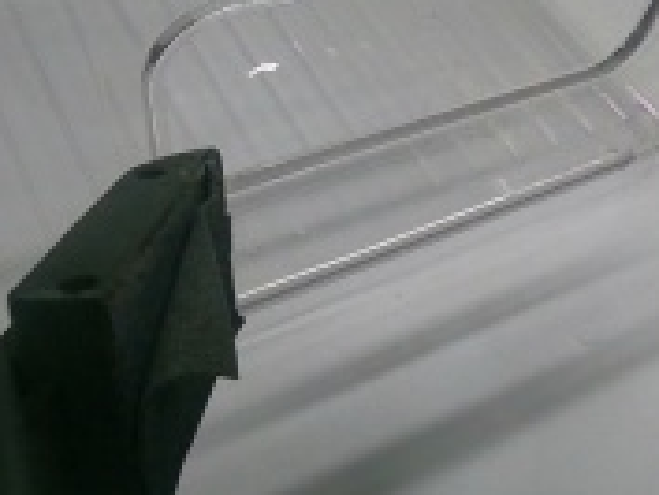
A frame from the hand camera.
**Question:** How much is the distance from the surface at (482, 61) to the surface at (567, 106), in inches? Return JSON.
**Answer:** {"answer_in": 0.9}

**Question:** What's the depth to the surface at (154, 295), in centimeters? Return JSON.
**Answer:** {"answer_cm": 8.3}

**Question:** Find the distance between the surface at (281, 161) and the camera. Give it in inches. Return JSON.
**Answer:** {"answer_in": 6.8}

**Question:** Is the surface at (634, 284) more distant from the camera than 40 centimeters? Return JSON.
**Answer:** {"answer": false}

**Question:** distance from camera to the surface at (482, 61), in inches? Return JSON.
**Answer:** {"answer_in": 7.7}

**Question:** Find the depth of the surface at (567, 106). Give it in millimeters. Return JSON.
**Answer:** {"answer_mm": 189}

